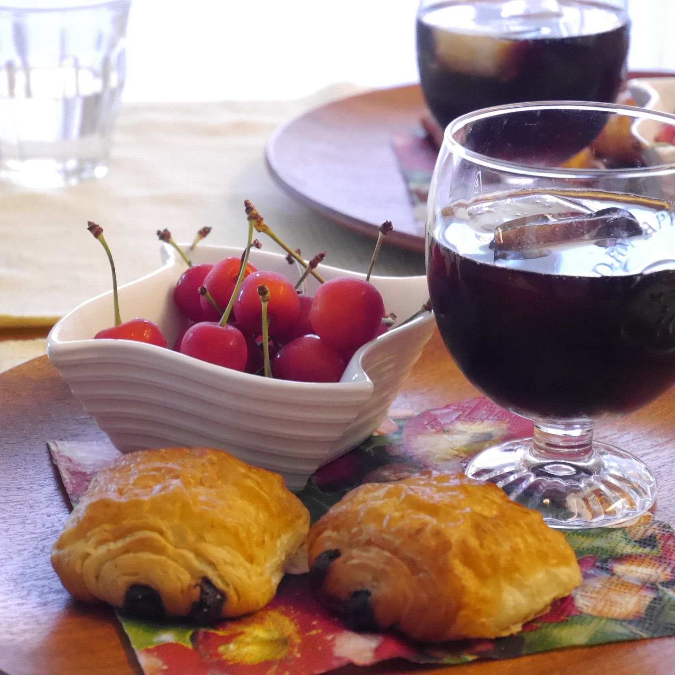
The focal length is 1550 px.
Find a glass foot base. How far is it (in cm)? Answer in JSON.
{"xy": [570, 484], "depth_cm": 49.7}
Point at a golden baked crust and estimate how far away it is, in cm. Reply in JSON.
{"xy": [438, 558], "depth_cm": 42.4}
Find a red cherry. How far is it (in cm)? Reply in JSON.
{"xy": [127, 327], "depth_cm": 49.7}
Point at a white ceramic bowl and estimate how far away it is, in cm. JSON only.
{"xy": [222, 393], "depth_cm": 47.3}
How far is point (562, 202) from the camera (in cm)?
46.9
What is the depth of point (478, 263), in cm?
46.3
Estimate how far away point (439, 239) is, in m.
0.482
